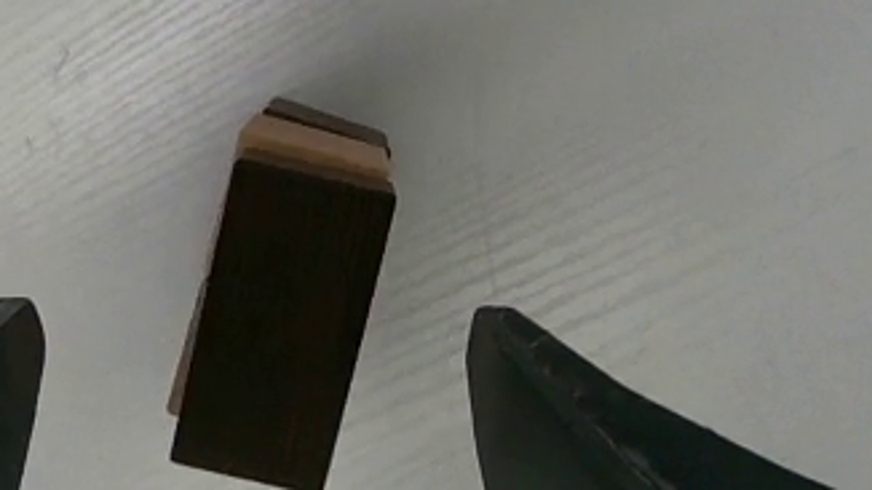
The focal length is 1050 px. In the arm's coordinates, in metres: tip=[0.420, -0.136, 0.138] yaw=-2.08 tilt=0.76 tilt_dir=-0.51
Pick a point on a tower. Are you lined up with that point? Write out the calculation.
Tower: at (295, 285)
Where the gripper would land if lowered vertically: (263, 275)
Offset right in the image ≈ 0.006 m
Offset up in the image ≈ -0.001 m
Image right, in the arm's axes = (cos(yaw), sin(yaw)) = (cos(-2.08), sin(-2.08)) = (-0.487, -0.873)
Image up, in the arm's axes = (-sin(yaw), cos(yaw)) = (0.873, -0.487)
Move = offset right × image right + offset up × image up = 0.006 × (-0.487, -0.873) + (-0.001) × (0.873, -0.487) = (-0.004, -0.005) m
Target = tip + move = (0.420, -0.136) + (-0.004, -0.005) = (0.416, -0.141) m
Distance to move = √((-0.004)² + (-0.005)²) = 0.006 m
Lined up (within 0.02 m)? 0.006 < 0.02, so yes
